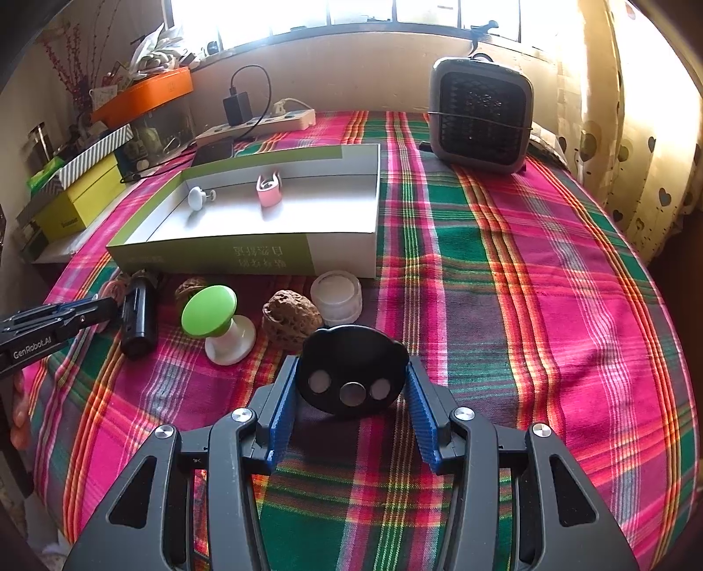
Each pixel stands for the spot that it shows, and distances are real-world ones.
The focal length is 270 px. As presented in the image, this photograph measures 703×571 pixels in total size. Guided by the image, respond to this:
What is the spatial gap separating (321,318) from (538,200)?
260 millimetres

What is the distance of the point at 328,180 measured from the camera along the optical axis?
0.255m

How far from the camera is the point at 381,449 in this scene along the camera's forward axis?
104mm

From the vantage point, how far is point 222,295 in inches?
5.09

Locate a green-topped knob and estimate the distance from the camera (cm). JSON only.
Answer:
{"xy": [215, 316], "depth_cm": 12.0}

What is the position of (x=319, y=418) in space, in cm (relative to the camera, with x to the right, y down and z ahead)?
(-1.4, 5.7, 11.5)

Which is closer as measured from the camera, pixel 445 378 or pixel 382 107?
pixel 445 378

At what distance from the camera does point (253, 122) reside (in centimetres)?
41.3

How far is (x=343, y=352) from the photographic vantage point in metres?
0.106

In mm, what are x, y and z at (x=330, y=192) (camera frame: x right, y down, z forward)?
(-18, -95, 238)

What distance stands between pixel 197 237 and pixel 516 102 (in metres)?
0.317

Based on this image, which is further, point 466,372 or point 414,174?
point 414,174

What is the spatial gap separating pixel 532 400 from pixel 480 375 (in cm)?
3.3

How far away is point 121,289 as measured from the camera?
0.176 m

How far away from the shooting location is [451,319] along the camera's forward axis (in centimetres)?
14.5

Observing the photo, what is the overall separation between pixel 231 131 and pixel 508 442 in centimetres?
58.0

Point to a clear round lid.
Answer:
(336, 297)

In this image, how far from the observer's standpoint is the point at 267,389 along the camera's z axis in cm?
9.2

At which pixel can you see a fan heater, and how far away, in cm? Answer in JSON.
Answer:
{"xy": [481, 117], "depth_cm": 21.5}

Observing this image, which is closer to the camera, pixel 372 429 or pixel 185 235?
pixel 372 429
